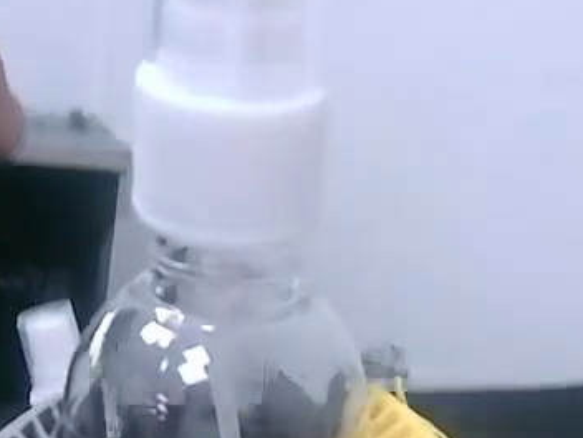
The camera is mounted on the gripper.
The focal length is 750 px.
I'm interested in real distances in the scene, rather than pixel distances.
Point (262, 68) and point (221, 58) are 0.5 cm apart.
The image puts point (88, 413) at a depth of 10.2 cm.
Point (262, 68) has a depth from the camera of 9.4 cm.
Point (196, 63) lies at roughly 9.4 cm from the camera.
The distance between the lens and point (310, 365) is 10.3 cm.
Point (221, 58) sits 9.3 cm from the camera.
